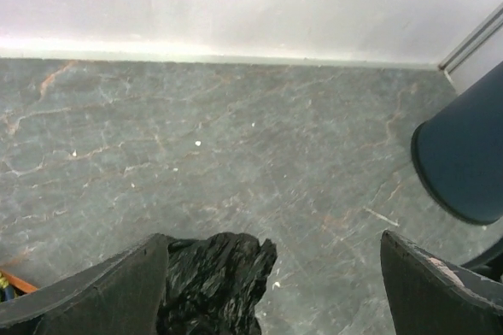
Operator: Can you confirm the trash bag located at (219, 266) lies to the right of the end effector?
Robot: Nope.
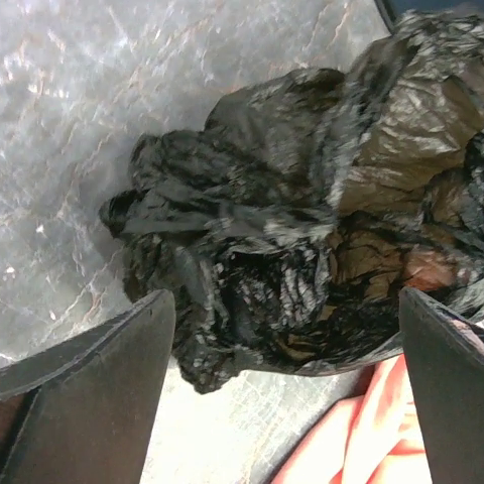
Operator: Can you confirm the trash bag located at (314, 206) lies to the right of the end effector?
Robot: Yep.
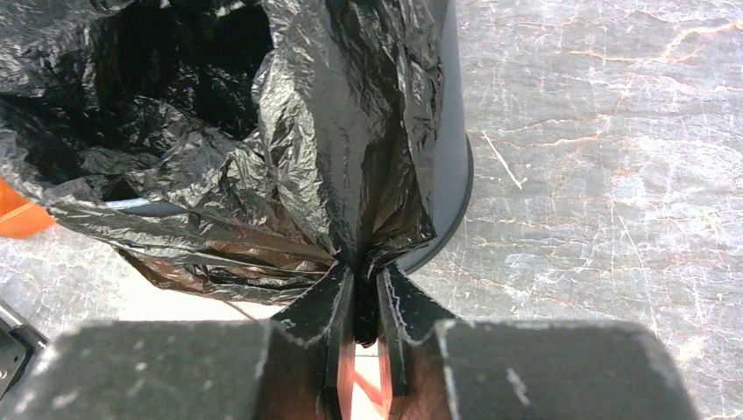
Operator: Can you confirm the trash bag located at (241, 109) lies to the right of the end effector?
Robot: Nope.
